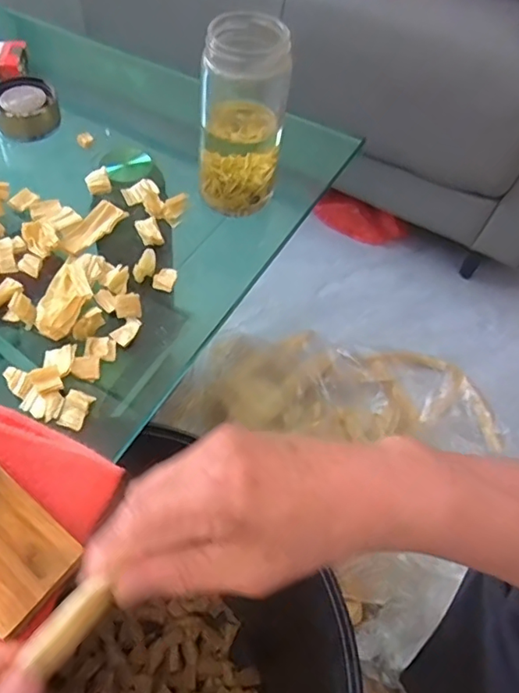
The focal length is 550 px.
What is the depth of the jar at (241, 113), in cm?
46.8
